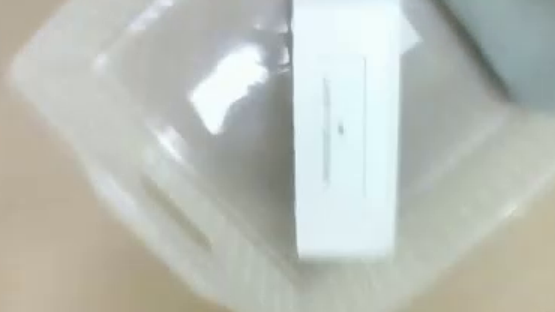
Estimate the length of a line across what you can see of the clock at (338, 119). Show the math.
True size ~ 4.7 cm
Opposite edges: (293, 119), (399, 119)
Size in the image = 399 - 293 = 106 px
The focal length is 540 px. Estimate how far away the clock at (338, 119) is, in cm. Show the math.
Depth = focal length * true size / size in the image = 540 * 4.7 / 106 = 23.9 cm
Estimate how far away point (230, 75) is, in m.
0.297
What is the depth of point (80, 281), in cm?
31.9
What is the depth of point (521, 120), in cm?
30.8
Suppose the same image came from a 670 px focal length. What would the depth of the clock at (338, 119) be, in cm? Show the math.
Depth = focal length * true size / size in the image = 670 * 4.7 / 106 = 29.7 cm
